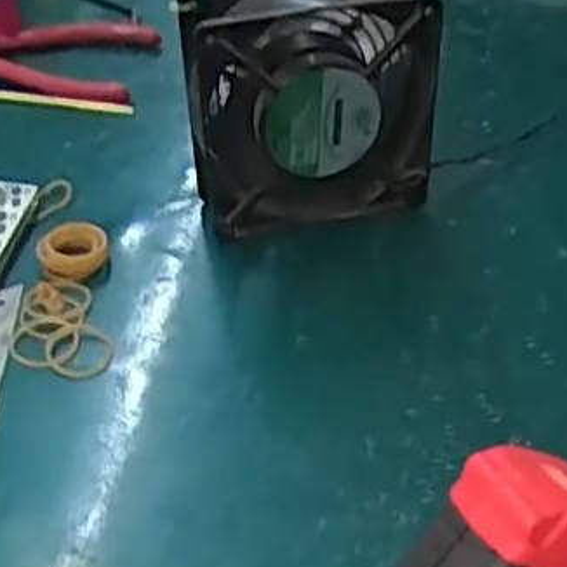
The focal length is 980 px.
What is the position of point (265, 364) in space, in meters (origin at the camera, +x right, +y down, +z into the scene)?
(-0.008, 0.038, 0.460)

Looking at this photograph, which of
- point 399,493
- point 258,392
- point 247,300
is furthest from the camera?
point 247,300

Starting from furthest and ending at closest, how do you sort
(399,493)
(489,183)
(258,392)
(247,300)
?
(489,183), (247,300), (258,392), (399,493)

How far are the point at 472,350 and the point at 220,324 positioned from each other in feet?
0.398

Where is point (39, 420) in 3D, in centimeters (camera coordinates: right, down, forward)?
(-10.5, 6.0, 43.1)

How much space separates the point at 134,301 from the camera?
49.0cm

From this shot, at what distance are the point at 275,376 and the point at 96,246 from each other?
0.122 meters

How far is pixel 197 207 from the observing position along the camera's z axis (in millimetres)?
541

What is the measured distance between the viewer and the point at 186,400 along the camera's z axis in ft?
1.430

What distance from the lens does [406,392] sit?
0.434 meters

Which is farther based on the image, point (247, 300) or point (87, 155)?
point (87, 155)

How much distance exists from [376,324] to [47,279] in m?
0.163

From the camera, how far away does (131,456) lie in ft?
1.368

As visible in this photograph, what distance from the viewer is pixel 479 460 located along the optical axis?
0.684 ft

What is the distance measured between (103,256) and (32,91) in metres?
0.160

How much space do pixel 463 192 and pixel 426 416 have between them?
0.168 m

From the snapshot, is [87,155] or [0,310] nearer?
[0,310]

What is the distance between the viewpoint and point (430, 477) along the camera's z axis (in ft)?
1.311

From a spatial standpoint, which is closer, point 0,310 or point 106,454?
point 106,454

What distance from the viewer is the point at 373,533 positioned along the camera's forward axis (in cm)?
38.0

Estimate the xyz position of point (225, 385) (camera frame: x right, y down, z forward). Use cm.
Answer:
(-2.6, 4.6, 44.5)

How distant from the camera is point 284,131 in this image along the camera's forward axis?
19.43 inches

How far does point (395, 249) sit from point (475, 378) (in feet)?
0.341
